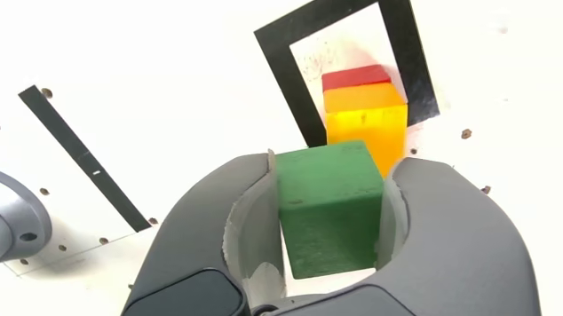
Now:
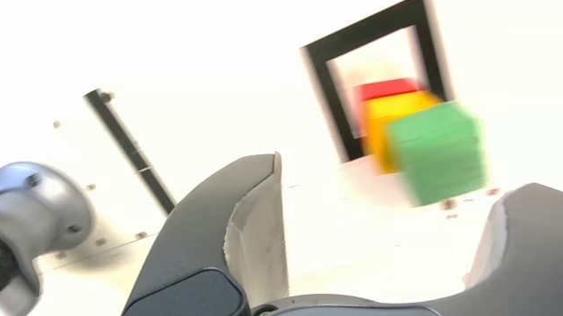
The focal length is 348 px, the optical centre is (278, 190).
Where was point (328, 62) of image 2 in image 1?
[292, 46]
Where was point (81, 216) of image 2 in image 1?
[37, 222]
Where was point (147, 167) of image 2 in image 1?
[99, 170]
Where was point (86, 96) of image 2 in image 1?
[23, 94]
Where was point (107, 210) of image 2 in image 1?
[65, 215]
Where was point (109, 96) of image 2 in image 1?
[49, 92]
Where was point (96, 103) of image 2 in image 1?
[34, 101]
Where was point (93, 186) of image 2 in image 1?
[46, 191]
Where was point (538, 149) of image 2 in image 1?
[540, 143]
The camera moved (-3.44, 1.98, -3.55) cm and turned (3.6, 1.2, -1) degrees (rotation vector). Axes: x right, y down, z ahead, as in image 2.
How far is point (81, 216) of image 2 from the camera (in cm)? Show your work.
Same point in image 1: (37, 222)
Lens distortion: small
With the camera's turn undone = (37, 222) rotated by (-3.6, -1.2, 1) degrees = (23, 240)
Shift in x = 23 - 81 = -58 px
Pixels from centre = 23 - 278 = -255 px
Depth = (focal length * move right - pixels from centre * move ahead) / shift = (348 * (-3.44) - (-255) * (-3.55)) / (-58) = (-1197.12 - 905.25) / (-58) = -2102.37 / (-58) = 36.2 cm
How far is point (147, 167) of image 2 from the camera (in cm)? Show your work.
Same point in image 1: (99, 170)
Lens distortion: small
With the camera's turn undone = (99, 170) rotated by (-3.6, -1.2, 1) degrees = (90, 189)
Shift in x = 90 - 147 = -57 px
Pixels from centre = 90 - 278 = -188 px
Depth = (focal length * move right - pixels from centre * move ahead) / shift = (348 * (-3.44) - (-188) * (-3.55)) / (-57) = (-1197.12 - 667.4) / (-57) = -1864.52 / (-57) = 32.7 cm
